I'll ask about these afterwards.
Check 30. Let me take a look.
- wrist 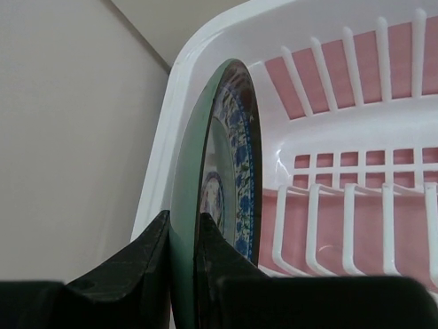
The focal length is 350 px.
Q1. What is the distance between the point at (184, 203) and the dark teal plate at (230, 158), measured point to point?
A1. It's about 10.6 cm.

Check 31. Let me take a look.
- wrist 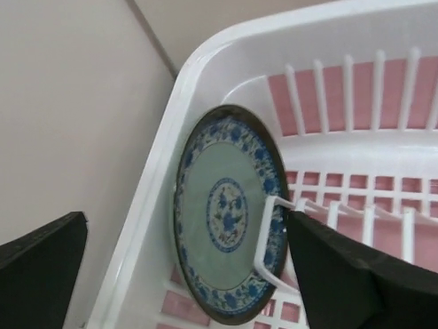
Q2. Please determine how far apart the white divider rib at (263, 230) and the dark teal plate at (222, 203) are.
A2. Estimated: 4.3 cm.

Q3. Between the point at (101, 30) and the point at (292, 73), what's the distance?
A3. Just about 25.2 cm.

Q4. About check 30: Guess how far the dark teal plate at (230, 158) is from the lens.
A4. It's about 20.8 cm away.

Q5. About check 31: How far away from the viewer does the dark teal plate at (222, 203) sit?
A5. The depth is 24.6 cm.

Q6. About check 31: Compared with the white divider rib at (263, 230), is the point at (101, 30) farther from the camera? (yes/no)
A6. yes

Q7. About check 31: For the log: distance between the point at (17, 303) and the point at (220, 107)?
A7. Best guess: 17.2 cm.

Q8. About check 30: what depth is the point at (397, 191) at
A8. 25.2 cm from the camera.

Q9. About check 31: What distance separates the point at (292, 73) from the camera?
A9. I'd estimate 26.3 cm.

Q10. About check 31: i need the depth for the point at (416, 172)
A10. Around 29.2 cm.

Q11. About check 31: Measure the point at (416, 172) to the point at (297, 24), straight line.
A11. Close to 15.9 cm.

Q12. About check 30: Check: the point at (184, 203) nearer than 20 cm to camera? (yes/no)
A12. yes

